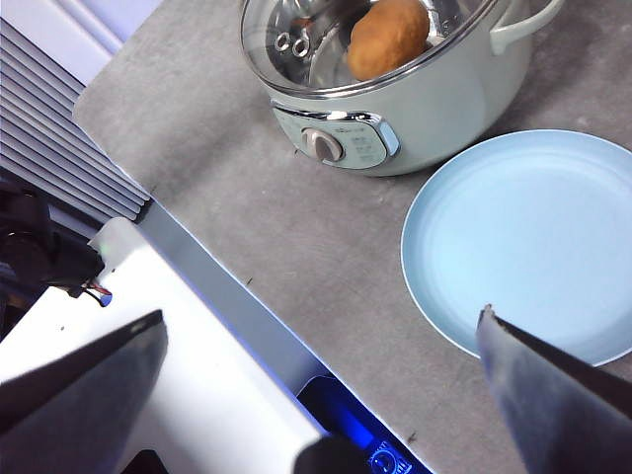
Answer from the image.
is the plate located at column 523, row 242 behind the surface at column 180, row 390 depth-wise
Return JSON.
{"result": false}
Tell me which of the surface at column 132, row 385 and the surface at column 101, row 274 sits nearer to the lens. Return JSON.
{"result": "surface at column 132, row 385"}
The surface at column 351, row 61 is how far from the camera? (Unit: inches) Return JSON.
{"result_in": 15.8}
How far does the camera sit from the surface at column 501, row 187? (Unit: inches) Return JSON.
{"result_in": 15.3}
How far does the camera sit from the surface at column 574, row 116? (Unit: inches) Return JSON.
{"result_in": 15.6}
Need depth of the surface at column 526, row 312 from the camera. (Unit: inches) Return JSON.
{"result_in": 13.4}
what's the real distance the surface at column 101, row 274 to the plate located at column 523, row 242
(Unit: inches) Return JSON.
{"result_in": 18.9}
